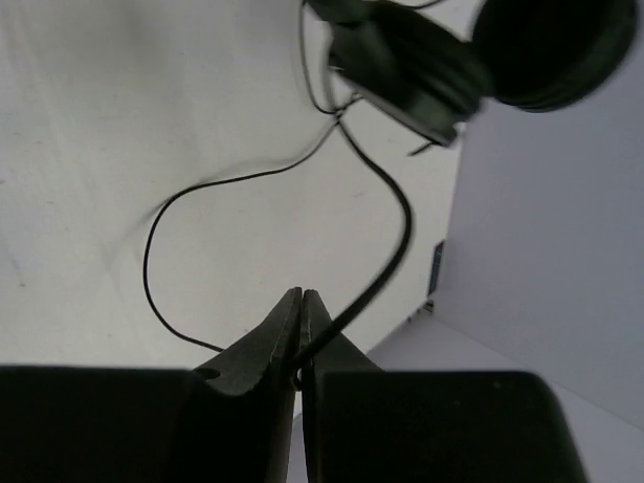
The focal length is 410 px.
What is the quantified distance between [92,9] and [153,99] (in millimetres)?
55

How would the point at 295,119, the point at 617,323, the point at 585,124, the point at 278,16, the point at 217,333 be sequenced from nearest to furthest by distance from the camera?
the point at 278,16 < the point at 295,119 < the point at 217,333 < the point at 585,124 < the point at 617,323

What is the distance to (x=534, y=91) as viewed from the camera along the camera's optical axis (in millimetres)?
184

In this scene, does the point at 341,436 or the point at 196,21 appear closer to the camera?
the point at 341,436

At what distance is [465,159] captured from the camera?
60.5 cm

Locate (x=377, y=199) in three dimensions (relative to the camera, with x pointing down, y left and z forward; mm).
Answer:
(-49, -65, 485)

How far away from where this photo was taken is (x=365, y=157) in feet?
1.38

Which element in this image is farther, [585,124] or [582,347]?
[582,347]

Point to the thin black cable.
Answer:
(406,213)

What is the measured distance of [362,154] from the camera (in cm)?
41.5

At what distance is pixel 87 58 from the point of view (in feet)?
0.73

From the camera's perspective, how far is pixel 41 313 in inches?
9.98

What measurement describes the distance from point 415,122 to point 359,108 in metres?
0.23

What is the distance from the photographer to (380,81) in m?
0.17

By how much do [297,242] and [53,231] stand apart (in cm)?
21.6

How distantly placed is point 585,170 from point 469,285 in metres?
0.26

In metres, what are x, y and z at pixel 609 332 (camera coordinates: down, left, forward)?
(0.125, -0.394, 0.556)

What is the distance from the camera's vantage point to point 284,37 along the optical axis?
31.0cm
